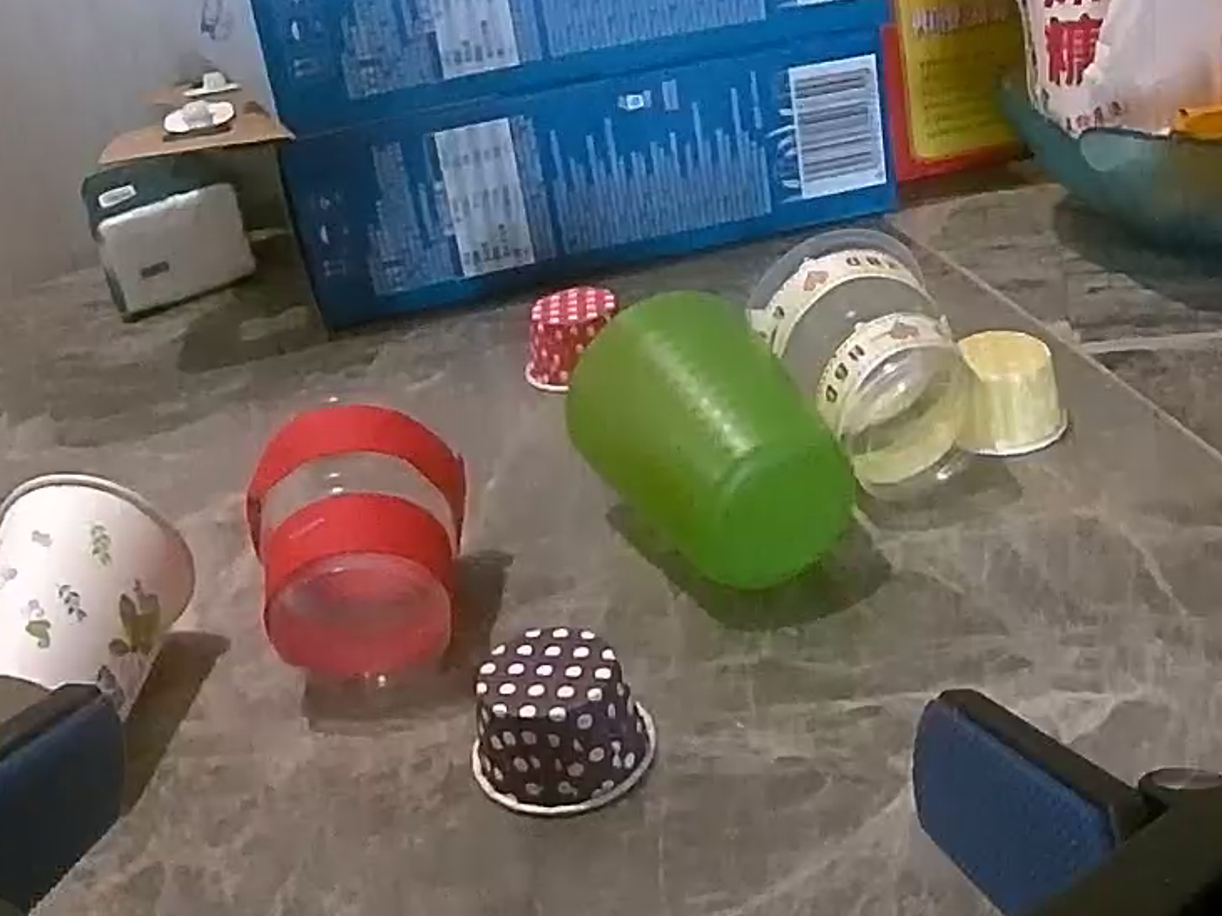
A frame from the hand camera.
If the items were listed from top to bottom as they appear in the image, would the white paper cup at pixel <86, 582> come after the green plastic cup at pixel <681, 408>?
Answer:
Yes
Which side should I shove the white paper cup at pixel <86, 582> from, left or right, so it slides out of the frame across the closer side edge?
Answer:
Right
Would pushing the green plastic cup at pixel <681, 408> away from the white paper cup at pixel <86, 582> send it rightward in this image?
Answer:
Yes
